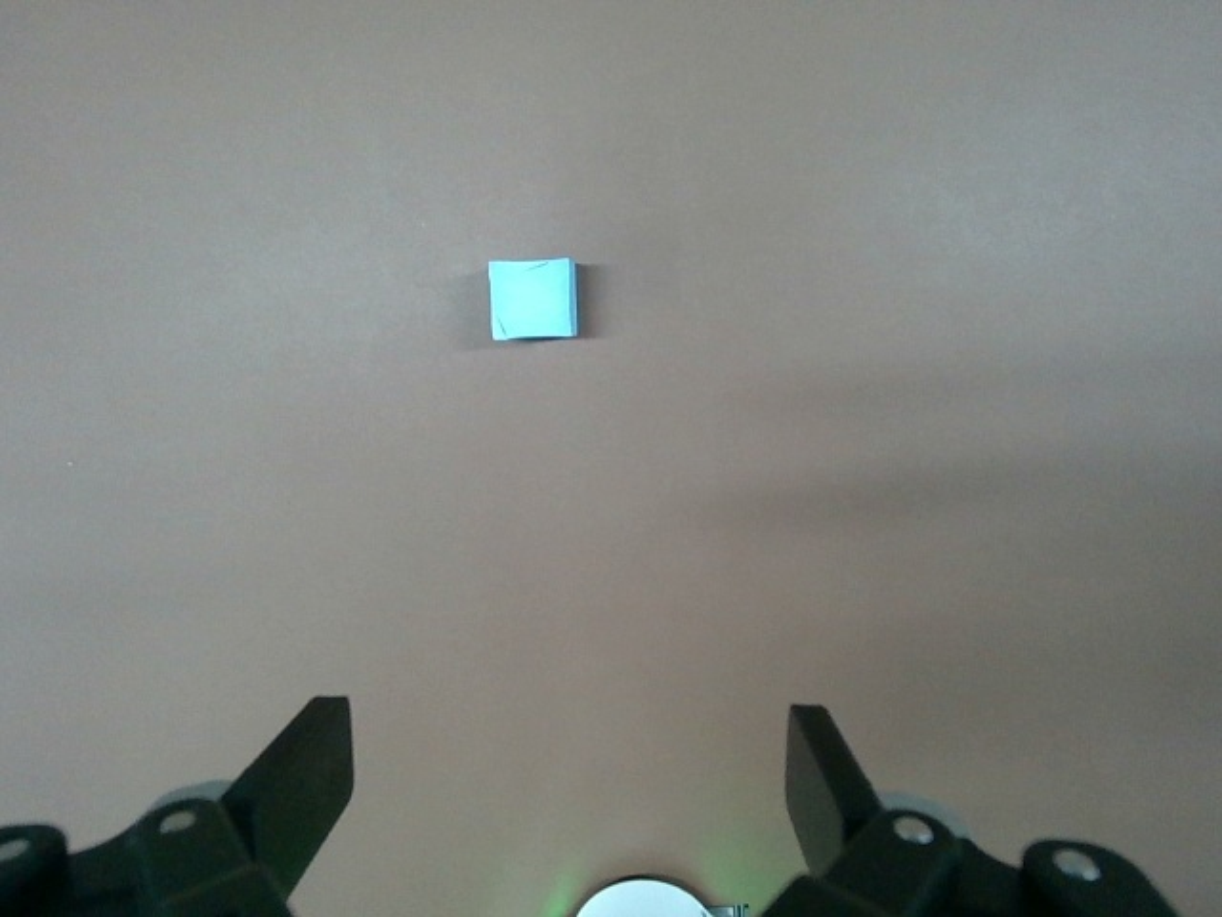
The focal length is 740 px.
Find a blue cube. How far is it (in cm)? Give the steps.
Position in the image: (529, 298)
Edge pixels: (489, 301), (576, 297)
Size in the image = √((576 - 489)² + (301 - 297)²) = 87 px
True size ≈ 6.7 cm
Distance from the camera = focal length · true size / size in the image = 740 · 6.7 / 87 = 57.0 cm
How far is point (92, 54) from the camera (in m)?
0.589
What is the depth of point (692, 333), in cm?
62.3
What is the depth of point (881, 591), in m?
0.661
